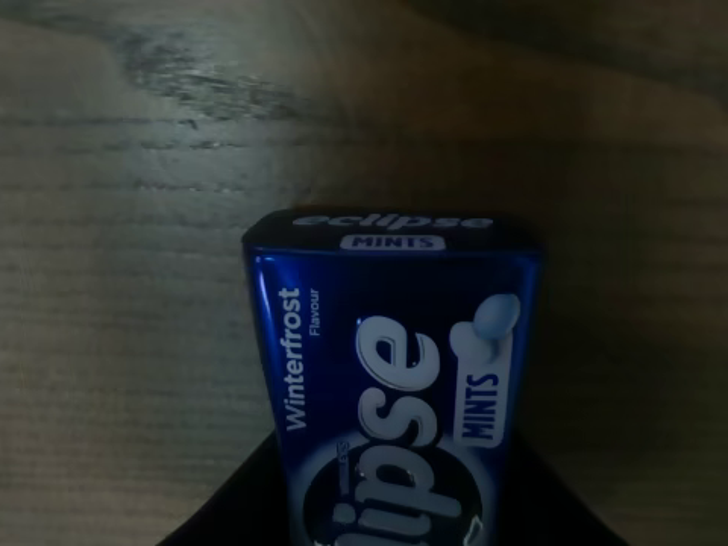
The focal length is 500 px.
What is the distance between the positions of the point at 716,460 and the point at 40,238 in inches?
5.12

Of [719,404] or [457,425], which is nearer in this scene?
[457,425]

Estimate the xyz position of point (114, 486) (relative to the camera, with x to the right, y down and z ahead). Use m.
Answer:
(-0.050, 0.043, 0.103)

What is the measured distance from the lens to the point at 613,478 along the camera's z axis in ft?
0.309

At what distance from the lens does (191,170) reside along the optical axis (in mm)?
81

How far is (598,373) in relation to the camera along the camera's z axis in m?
0.087

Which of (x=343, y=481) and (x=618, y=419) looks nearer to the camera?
(x=343, y=481)

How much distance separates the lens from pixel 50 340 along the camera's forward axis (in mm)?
93

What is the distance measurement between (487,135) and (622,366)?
0.048m

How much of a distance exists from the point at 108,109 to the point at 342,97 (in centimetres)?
3.6

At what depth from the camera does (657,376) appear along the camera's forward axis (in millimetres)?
86

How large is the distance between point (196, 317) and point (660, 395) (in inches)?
3.37

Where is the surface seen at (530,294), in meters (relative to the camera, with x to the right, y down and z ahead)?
(0.020, 0.003, 0.059)

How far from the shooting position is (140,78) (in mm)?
77

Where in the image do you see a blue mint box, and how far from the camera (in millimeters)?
(393, 378), 63 millimeters

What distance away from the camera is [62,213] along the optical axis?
85mm

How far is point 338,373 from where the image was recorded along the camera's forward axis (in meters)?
0.064
